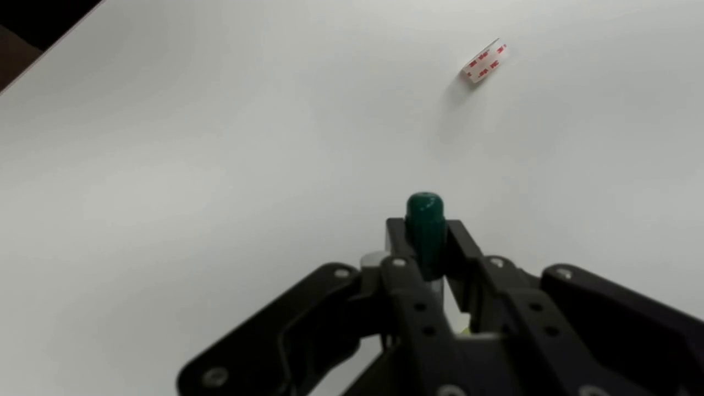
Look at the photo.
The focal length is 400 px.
**Question:** between the dark green marker near (426, 233) and pixel (671, 198) which is further from camera
Answer in JSON.
**Answer:** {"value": "pixel (671, 198)"}

**Question:** Can you tell how far pixel (326, 216) is from the camera, in cm? Answer in JSON.
**Answer:** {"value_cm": 38.4}

**Question:** Say the depth of pixel (229, 296). [cm] Answer in JSON.
**Answer:** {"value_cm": 36.8}

**Question:** What's the depth of pixel (642, 226) in this frame, in cm? Answer in JSON.
**Answer:** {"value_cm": 45.0}

